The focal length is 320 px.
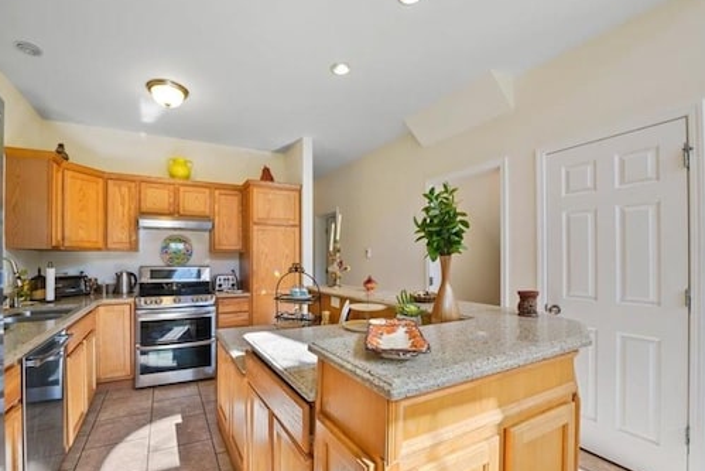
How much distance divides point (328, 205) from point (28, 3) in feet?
13.6

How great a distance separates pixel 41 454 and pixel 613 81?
12.6 feet

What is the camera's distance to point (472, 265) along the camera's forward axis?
4626mm

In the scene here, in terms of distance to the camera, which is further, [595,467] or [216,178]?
[216,178]

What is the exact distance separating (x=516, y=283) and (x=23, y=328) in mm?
3351

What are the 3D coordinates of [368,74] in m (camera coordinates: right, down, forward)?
(0.09, -1.25, 2.66)

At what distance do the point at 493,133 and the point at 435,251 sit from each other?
6.22 ft

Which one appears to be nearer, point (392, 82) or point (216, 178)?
point (392, 82)

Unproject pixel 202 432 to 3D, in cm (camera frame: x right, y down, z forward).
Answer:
(-112, 146, 218)

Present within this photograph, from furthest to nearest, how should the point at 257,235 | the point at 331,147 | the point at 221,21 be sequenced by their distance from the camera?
1. the point at 331,147
2. the point at 257,235
3. the point at 221,21

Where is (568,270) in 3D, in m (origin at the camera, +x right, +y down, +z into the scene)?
(1.48, 0.26, 2.43)

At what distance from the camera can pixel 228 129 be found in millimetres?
3571

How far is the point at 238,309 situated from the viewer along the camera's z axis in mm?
3498

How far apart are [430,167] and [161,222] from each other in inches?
117

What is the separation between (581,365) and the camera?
232 cm

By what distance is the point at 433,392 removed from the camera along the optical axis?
2.71ft

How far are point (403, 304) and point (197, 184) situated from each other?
118 inches

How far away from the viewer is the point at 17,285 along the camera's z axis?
2364 mm

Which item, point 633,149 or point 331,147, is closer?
point 633,149

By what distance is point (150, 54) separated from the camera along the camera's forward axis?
2230 millimetres

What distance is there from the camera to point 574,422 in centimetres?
123

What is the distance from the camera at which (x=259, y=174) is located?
171 inches

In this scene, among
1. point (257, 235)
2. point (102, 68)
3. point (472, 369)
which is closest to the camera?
point (472, 369)
